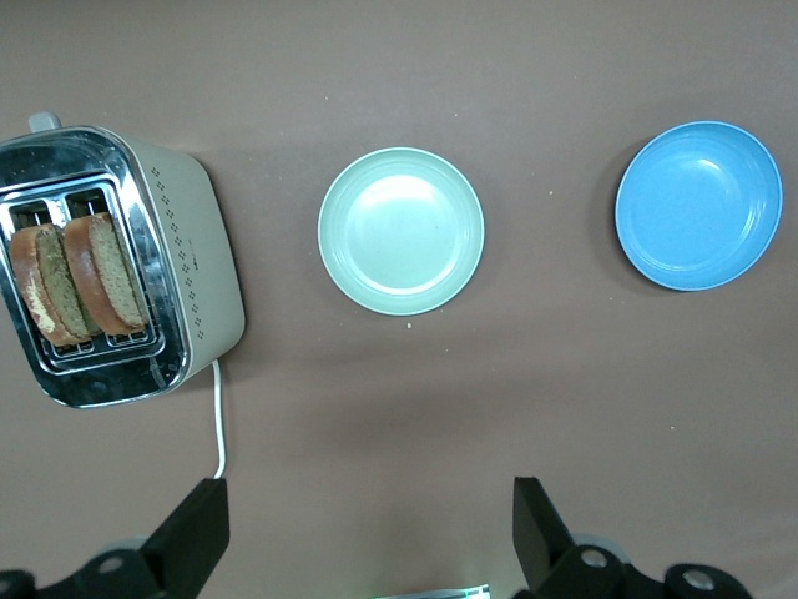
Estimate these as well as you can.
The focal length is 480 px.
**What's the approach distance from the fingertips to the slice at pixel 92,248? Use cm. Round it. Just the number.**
23

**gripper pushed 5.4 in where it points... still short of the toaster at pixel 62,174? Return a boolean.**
true

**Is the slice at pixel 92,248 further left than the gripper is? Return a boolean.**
true

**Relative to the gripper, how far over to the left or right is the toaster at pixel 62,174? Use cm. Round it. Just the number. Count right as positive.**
-28

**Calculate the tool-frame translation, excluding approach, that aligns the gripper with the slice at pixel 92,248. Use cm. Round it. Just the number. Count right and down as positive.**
(-24, -9)

